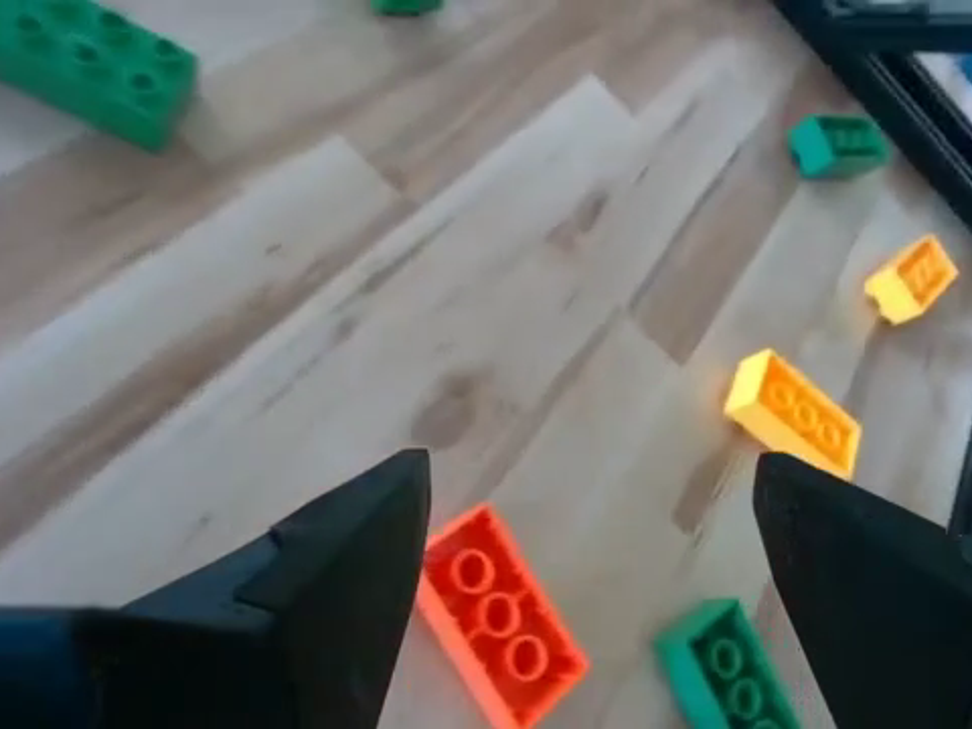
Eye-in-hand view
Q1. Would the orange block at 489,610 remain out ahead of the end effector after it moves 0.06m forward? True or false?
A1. true

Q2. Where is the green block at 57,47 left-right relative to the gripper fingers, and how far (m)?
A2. Roughly 0.161m left.

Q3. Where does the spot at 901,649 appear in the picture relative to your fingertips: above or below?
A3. In the picture, the spot at 901,649 is below the fingertips.

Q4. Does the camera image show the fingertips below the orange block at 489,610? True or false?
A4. False.

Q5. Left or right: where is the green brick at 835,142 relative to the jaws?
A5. Right for the green brick at 835,142.

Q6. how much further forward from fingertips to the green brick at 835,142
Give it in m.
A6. Something like 0.319m.

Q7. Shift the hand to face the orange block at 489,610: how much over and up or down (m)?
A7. Adjust 0.028m left and 0.089m down.

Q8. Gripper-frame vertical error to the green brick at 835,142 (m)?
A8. Shift 0.050m up to line up.

